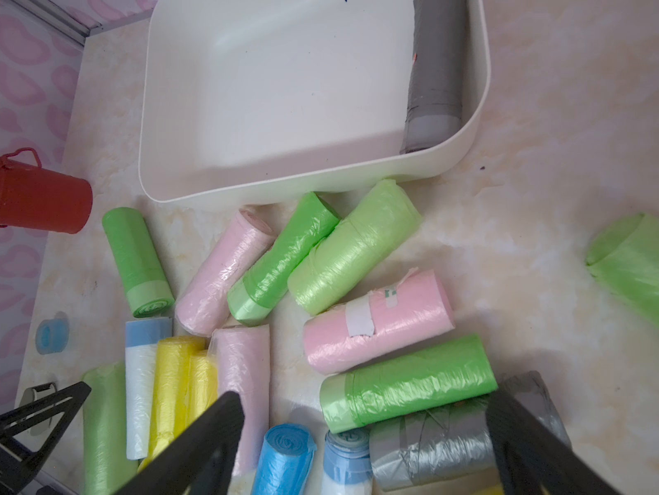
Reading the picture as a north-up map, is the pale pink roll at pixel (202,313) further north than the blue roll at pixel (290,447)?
yes

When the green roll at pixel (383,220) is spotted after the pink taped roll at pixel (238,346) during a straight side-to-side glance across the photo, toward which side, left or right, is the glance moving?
right

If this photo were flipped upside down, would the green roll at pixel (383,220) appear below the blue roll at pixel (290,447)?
yes

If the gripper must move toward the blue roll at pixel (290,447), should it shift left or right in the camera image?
left

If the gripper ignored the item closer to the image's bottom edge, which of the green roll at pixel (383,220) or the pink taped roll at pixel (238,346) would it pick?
the green roll

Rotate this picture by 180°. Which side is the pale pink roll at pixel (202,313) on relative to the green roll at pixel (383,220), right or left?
right

